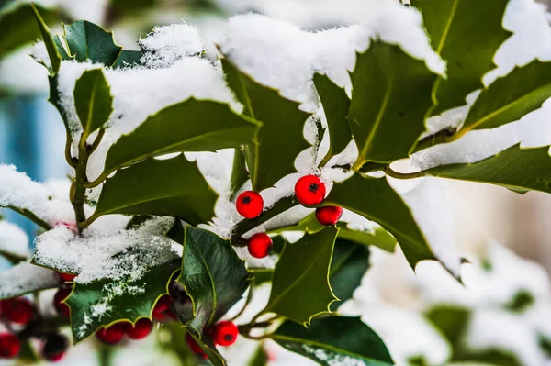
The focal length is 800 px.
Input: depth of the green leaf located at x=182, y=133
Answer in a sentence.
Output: The distance between the lens and the green leaf located at x=182, y=133 is 229 mm.
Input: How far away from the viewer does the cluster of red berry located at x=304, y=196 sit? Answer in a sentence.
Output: The camera depth at the cluster of red berry located at x=304, y=196 is 244 mm.
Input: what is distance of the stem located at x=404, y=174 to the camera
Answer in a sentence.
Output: As far as I can tell, the stem located at x=404, y=174 is 255 mm from the camera.
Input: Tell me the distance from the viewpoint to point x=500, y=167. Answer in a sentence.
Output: Relative to the camera, point x=500, y=167 sits at a depth of 242 mm.
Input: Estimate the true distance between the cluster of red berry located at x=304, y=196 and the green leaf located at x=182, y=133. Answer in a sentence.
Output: Going straight from the cluster of red berry located at x=304, y=196 to the green leaf located at x=182, y=133 covers 43 mm.
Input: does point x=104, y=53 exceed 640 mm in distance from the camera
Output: Nope
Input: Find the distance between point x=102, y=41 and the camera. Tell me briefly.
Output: The z-distance from the camera to point x=102, y=41 is 264 mm.
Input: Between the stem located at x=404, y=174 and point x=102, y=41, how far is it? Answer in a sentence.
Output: distance from point x=102, y=41 to the stem located at x=404, y=174 is roughly 108 mm
